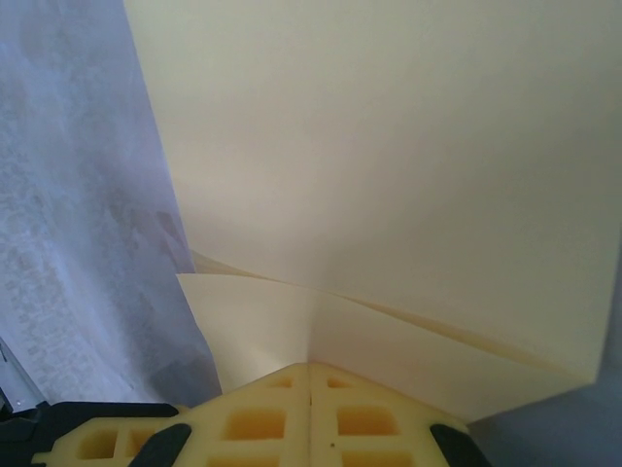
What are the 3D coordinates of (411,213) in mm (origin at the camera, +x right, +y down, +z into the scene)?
(17, -4, 64)

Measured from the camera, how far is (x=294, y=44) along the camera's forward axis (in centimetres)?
6.9

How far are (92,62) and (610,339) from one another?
0.144 m

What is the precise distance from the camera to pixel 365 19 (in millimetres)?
59

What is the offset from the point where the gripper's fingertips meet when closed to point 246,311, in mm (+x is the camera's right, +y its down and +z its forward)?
(-18, -16, 8)

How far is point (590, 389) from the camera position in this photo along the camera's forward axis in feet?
0.176

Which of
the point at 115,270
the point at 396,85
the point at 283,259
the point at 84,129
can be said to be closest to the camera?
the point at 396,85

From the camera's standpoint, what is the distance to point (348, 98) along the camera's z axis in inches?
2.56

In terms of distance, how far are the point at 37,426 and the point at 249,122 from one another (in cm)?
10.8

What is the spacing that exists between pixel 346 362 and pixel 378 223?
1.31 inches

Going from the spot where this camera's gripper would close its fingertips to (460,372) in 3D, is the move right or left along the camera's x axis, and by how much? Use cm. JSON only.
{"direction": "right", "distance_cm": 2.5}

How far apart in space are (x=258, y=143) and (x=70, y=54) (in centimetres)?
9.2

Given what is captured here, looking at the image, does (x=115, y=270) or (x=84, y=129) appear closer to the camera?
(x=84, y=129)

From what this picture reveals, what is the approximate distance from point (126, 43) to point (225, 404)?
0.096 m

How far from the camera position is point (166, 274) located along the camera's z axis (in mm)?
128

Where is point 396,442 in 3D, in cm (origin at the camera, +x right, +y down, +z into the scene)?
(1.3, 3.2, 5.9)

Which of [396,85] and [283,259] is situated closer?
[396,85]

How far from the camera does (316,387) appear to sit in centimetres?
7.6

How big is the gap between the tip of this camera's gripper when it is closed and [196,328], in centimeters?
5.0

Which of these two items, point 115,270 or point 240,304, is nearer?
point 240,304

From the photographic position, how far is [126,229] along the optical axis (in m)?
0.138

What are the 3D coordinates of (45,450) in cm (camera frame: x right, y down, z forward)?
(-7.3, 5.9, 10.4)

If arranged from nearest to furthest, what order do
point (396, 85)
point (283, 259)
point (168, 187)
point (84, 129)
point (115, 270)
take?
point (396, 85) < point (283, 259) < point (168, 187) < point (84, 129) < point (115, 270)

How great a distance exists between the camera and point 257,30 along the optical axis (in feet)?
0.240

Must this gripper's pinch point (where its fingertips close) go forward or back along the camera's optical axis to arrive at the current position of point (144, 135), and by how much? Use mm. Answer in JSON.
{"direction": "forward", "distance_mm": 18}

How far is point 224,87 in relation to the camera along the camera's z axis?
0.275 ft

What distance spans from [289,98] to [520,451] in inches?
2.93
